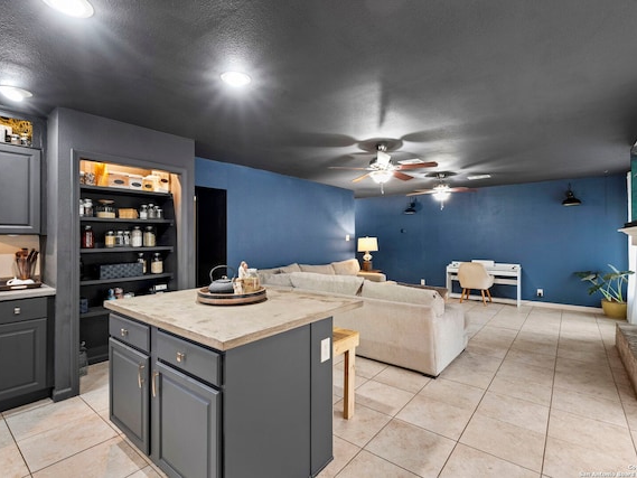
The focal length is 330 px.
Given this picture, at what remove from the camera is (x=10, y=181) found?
275cm

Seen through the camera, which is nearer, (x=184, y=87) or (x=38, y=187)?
(x=184, y=87)

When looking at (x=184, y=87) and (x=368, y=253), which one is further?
(x=368, y=253)

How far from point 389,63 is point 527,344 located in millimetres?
3946

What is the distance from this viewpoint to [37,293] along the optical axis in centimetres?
266

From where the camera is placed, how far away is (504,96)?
8.54 ft

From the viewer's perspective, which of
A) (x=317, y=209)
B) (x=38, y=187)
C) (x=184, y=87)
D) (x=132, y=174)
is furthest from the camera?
(x=317, y=209)

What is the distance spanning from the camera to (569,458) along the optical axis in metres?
2.04

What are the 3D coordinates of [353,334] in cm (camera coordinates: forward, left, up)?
(251, -27, -73)

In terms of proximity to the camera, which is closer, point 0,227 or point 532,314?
point 0,227

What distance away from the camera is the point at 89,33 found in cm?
177

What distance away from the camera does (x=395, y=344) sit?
3.39 meters

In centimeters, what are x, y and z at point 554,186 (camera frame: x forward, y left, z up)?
(633, -456, 101)

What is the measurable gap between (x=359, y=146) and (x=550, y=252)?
494 cm

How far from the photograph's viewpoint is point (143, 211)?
3687 millimetres

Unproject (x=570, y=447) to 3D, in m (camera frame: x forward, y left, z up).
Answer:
(2.15, -1.65, -1.37)

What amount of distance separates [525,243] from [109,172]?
7219 millimetres

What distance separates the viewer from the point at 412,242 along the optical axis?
8208 millimetres

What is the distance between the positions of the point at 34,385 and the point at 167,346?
1.96m

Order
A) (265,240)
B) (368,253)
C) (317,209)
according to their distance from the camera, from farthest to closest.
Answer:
(368,253) > (317,209) > (265,240)

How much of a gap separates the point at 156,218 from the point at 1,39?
2.07m

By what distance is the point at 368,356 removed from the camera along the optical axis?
11.9 ft

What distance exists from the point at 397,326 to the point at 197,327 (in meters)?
2.35
